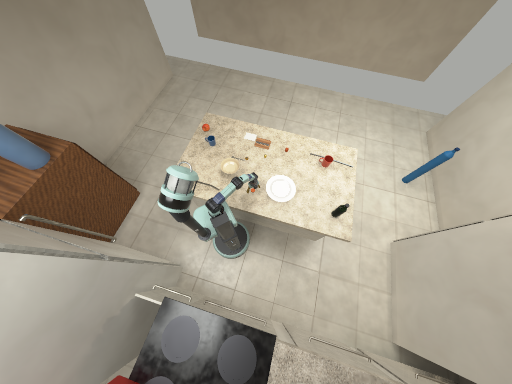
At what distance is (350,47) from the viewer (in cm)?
348.0

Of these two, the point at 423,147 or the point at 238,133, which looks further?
the point at 423,147

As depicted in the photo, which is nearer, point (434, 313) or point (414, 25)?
point (434, 313)

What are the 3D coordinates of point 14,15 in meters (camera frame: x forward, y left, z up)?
(1.506, 2.022, 1.477)

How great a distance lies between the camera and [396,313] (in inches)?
75.14

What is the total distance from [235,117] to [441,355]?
11.655 feet

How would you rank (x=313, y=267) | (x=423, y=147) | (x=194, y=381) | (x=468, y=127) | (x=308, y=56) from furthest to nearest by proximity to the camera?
(x=308, y=56), (x=423, y=147), (x=468, y=127), (x=313, y=267), (x=194, y=381)

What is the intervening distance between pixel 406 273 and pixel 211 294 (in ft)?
6.954

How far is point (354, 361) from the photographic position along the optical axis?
1297 millimetres

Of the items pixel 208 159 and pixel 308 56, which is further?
pixel 308 56

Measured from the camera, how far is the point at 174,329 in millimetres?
1110

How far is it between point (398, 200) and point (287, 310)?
211.1 centimetres

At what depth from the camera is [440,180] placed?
254.7cm

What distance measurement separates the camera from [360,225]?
2.366 meters

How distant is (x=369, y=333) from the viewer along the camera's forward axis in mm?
1888

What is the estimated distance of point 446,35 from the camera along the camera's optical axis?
117.45 inches

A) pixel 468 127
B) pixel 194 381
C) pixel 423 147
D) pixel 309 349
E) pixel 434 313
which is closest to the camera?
pixel 194 381

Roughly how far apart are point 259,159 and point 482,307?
1.983m

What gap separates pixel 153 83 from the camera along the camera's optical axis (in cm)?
309.2

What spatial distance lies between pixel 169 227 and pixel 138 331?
1.066 metres

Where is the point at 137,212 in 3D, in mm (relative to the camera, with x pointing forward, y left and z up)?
(2357, 1552, -269)

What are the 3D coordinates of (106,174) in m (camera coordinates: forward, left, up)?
(1.904, 1.582, 0.185)

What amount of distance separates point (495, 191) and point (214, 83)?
419.2 cm
